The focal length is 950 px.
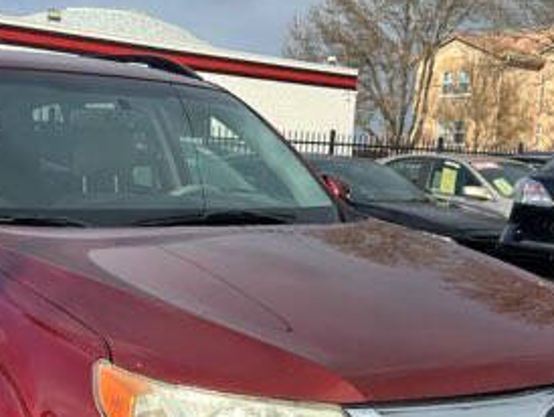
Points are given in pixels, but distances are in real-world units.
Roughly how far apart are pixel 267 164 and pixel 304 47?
46.6 meters

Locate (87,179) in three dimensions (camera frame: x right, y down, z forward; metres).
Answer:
(-0.63, -0.10, 3.15)

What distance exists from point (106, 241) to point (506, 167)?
11118mm

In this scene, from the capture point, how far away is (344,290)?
238 centimetres

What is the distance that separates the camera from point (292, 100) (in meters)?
32.0

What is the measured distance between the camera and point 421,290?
98.0 inches

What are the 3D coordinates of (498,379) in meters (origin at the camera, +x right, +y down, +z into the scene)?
(0.47, 0.36, 2.04)

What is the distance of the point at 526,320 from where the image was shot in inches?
94.3

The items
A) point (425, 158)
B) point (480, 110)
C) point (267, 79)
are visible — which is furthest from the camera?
point (480, 110)

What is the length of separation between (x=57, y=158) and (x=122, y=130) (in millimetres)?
390

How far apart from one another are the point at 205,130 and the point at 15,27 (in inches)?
797

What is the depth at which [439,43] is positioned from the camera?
4587 centimetres

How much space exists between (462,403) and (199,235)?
1.08m

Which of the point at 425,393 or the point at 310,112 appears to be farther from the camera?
the point at 310,112

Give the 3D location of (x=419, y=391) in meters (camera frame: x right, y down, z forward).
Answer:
(0.29, 0.37, 1.93)

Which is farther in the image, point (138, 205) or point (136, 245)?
point (138, 205)

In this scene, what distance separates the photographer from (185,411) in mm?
1799

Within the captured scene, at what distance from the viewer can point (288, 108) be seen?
3200 cm

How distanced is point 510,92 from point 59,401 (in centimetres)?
4808

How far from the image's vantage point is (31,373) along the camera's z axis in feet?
6.46

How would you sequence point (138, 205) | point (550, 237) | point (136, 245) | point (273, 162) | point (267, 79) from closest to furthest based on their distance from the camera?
point (136, 245) < point (138, 205) < point (273, 162) < point (550, 237) < point (267, 79)

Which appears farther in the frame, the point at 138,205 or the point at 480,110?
the point at 480,110

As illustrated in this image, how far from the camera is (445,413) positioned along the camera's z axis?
1932mm
